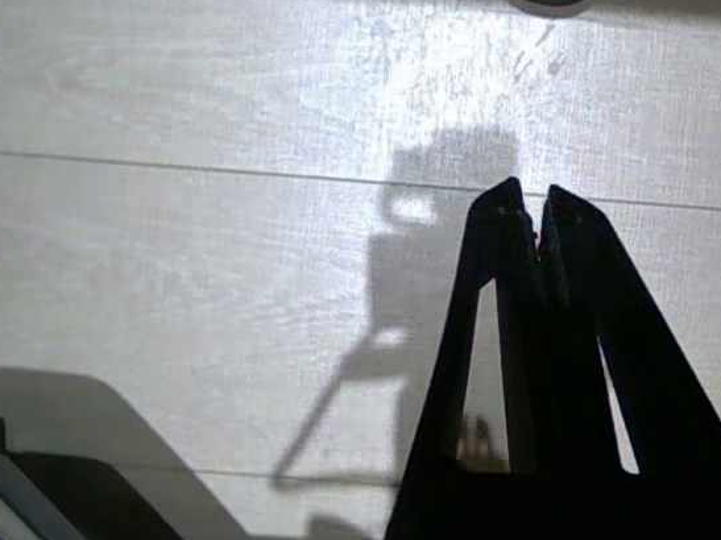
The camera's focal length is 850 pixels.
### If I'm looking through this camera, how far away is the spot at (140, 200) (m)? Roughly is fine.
0.57 m.

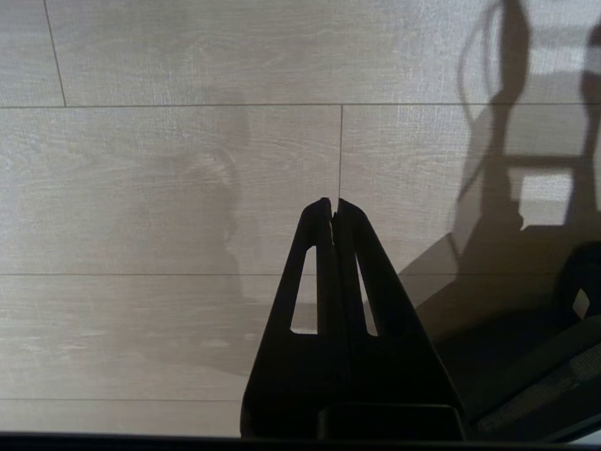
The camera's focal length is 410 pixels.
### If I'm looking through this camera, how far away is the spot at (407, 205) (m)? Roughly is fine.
0.46 m.

